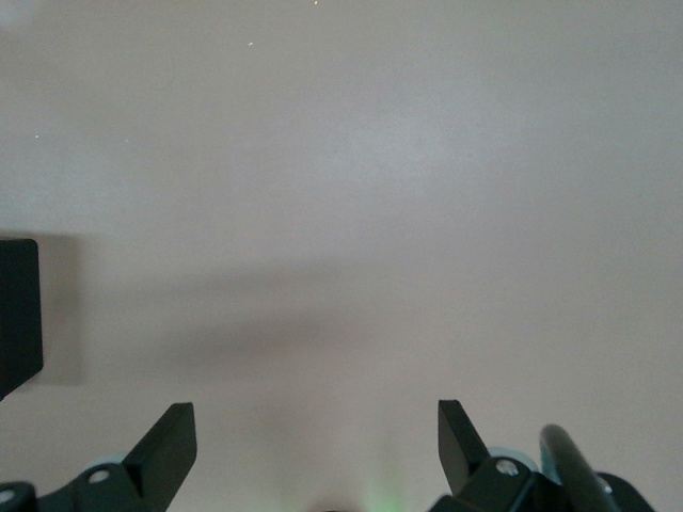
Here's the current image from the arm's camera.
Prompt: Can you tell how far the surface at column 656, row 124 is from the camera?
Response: About 0.625 m

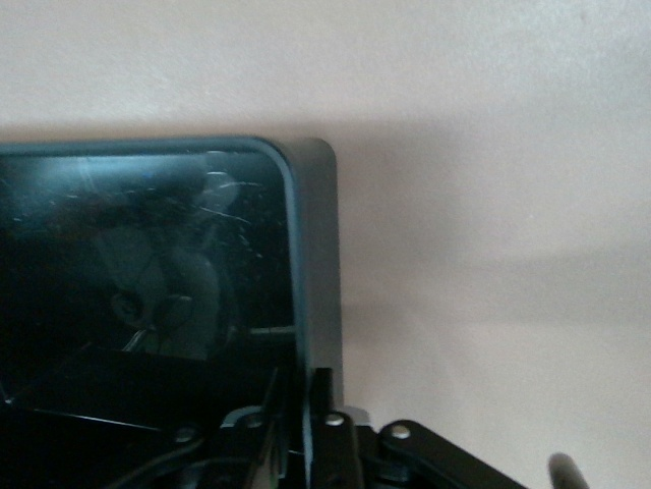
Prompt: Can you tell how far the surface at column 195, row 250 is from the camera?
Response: About 0.236 m

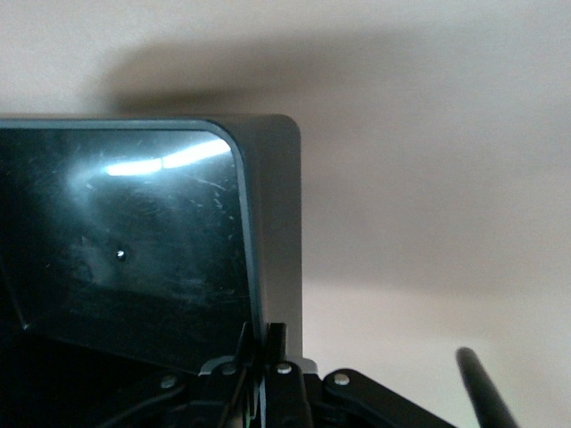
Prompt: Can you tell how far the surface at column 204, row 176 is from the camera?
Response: About 0.224 m

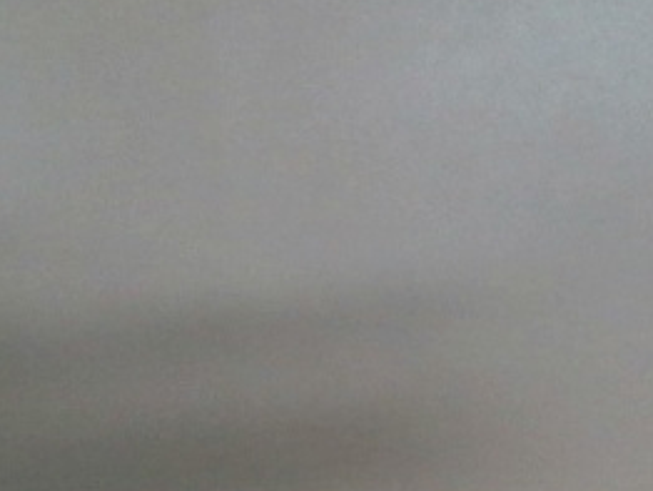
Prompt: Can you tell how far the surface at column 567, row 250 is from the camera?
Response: About 0.622 m

